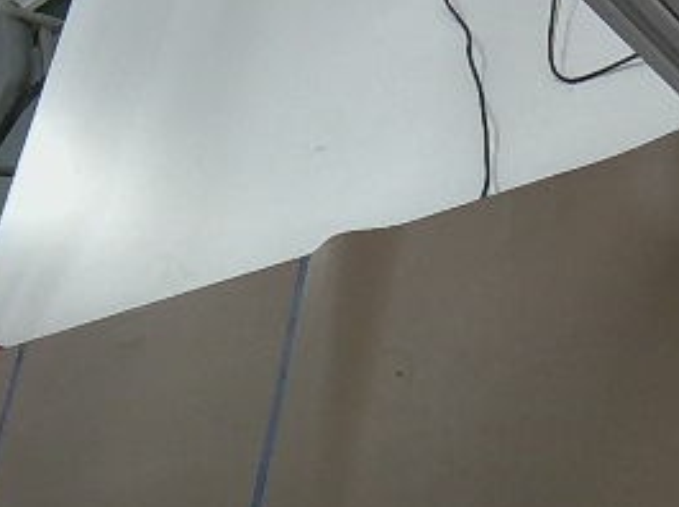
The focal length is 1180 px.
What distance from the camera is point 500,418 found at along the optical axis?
67.6cm

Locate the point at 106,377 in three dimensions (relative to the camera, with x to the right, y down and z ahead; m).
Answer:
(-0.194, 0.106, 1.033)

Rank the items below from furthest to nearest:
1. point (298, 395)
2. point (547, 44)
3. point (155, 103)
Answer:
point (155, 103) > point (547, 44) > point (298, 395)

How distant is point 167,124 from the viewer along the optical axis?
1.40 meters

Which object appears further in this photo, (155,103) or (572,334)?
(155,103)

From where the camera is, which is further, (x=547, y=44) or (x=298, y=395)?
(x=547, y=44)

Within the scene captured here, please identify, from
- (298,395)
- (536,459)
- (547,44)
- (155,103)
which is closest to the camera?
(536,459)

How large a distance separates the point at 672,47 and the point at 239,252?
0.67 meters

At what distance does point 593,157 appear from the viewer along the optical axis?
2.847 feet

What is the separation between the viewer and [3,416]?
1.14m

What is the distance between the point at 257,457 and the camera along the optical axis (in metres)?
0.83

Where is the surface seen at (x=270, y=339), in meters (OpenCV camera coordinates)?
(-0.050, 0.063, 0.883)

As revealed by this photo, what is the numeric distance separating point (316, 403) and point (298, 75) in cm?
50.6

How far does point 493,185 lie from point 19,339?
71.9 cm

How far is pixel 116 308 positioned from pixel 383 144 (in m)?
0.39

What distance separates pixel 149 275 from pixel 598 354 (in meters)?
0.72

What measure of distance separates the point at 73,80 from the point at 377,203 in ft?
2.45

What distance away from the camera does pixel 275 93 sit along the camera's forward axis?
4.097 ft

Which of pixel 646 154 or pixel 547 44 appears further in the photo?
pixel 547 44

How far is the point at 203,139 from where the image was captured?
1319 mm

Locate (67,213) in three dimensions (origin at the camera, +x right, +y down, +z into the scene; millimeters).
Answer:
(-319, -45, 1486)

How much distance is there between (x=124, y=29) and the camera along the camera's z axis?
1.60 meters

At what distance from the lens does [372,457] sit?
0.74m
